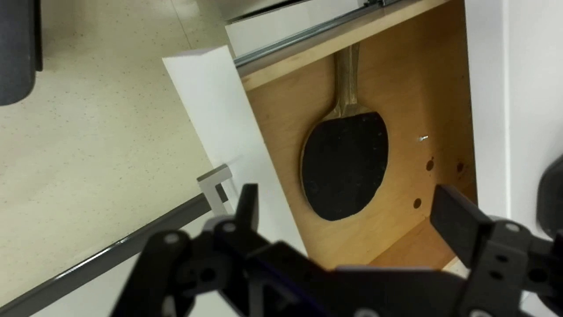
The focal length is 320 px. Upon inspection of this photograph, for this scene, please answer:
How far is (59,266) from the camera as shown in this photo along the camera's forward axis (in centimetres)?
96.9

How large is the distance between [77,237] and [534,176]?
1.116 meters

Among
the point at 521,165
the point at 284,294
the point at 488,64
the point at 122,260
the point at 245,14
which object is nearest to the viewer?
the point at 284,294

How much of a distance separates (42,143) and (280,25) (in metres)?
0.724

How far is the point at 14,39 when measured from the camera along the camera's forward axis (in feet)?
0.731

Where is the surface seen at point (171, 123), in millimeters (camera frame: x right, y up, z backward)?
(-356, 113, -1021)

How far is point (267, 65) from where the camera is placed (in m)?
0.284

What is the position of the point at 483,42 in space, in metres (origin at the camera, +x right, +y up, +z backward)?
(0.199, 0.117, -0.323)

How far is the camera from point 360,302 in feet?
0.240

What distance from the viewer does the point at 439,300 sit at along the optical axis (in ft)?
0.277

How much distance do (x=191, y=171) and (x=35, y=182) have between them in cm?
42.4

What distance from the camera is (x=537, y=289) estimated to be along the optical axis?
0.377 ft

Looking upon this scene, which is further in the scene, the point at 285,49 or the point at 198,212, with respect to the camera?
the point at 198,212

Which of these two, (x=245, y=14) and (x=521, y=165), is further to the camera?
(x=245, y=14)

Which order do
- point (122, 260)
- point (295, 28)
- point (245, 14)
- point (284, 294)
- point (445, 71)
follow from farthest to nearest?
point (122, 260), point (245, 14), point (295, 28), point (445, 71), point (284, 294)

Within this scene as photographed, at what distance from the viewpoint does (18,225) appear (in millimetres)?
899

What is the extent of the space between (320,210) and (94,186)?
2.608 ft

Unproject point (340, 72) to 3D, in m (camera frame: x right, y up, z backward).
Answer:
(0.072, 0.112, -0.412)

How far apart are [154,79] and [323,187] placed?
0.733m

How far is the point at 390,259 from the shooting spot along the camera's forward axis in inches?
21.66

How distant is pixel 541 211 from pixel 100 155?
1.022 metres

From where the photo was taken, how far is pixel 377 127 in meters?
0.465

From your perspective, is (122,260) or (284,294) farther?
(122,260)
